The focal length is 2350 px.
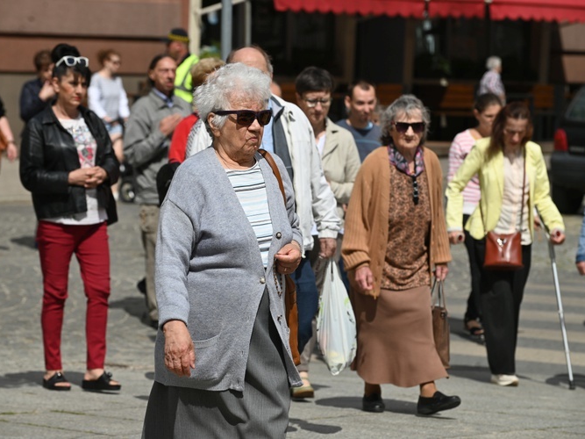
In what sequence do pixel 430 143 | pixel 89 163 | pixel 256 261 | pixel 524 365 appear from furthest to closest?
pixel 430 143
pixel 524 365
pixel 89 163
pixel 256 261

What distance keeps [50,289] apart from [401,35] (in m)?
32.3

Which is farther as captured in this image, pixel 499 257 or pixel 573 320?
pixel 573 320

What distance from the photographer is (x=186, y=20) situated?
36907 millimetres

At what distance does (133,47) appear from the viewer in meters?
36.3

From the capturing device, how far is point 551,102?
4704 cm

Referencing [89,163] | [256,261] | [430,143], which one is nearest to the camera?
[256,261]

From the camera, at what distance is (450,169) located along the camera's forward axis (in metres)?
18.2

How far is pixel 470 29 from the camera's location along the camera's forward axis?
159 feet

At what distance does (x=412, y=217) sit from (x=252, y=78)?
14.7 ft

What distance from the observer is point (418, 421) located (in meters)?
12.7

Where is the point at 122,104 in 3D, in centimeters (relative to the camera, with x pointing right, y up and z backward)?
(-225, 152, -3103)

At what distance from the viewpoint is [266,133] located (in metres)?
12.2

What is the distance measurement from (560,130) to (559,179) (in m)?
0.82

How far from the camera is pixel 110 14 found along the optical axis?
35.7 m

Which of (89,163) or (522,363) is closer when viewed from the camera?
(89,163)

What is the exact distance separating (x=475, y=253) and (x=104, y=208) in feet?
9.62

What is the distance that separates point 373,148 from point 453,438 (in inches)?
229

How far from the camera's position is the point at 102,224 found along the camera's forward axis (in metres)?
13.9

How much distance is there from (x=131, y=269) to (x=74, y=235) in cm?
904

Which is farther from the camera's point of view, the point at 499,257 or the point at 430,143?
the point at 430,143

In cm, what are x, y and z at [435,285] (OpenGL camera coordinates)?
(88, -41, -1444)

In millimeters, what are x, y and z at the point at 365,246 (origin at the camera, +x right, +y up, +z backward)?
(407, -150, -13165)
